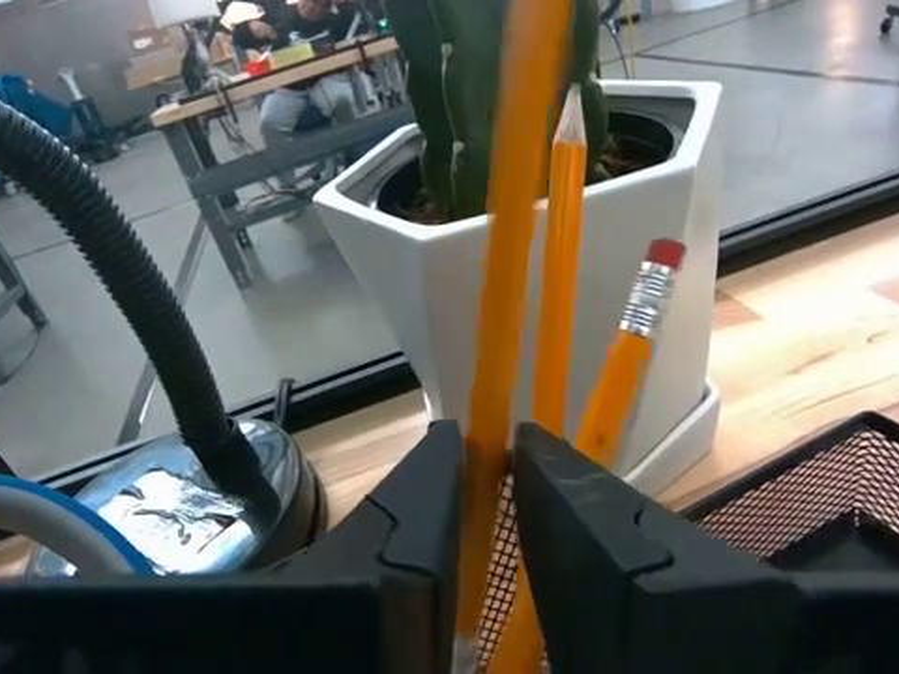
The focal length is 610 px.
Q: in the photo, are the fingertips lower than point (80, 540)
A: no
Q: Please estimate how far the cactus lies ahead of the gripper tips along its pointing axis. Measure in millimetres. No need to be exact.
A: 94
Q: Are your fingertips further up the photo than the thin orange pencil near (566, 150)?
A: no
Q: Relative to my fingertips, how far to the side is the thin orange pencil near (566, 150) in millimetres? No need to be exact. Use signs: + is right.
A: 17
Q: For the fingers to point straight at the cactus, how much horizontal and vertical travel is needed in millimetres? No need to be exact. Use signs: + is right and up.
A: -6, 80
